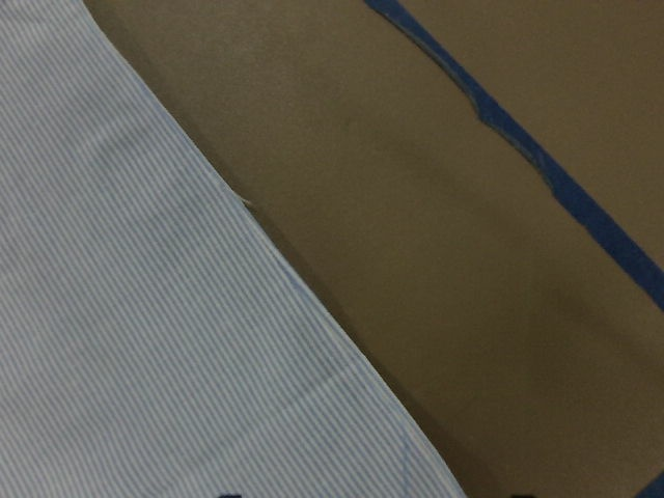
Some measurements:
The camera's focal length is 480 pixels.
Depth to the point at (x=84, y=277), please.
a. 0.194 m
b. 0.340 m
a. 0.194 m
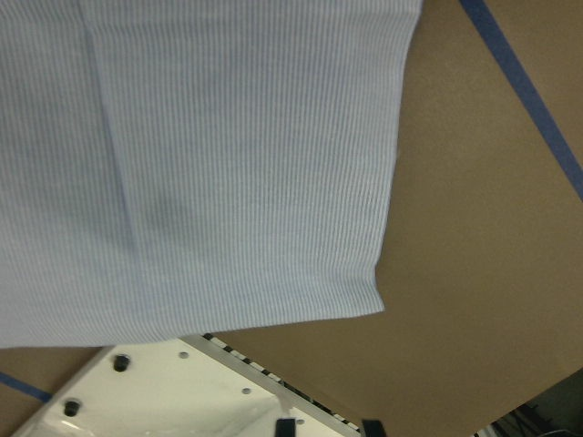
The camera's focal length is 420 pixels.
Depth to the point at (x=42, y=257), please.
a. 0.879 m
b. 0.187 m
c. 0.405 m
b. 0.187 m
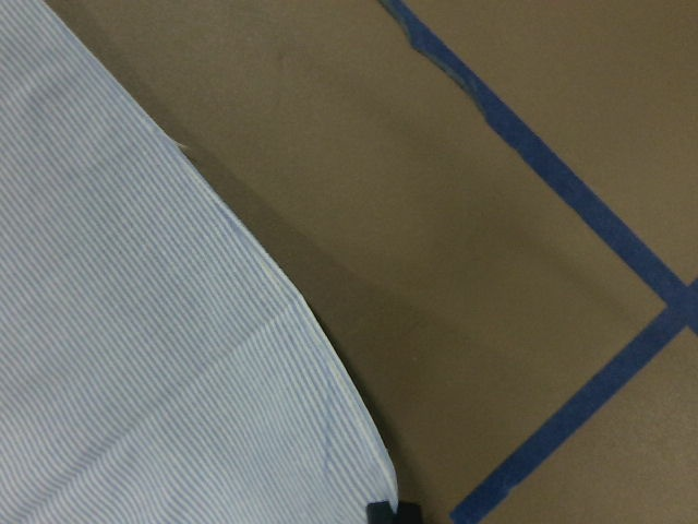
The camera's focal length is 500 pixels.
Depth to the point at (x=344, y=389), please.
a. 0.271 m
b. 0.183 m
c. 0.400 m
b. 0.183 m
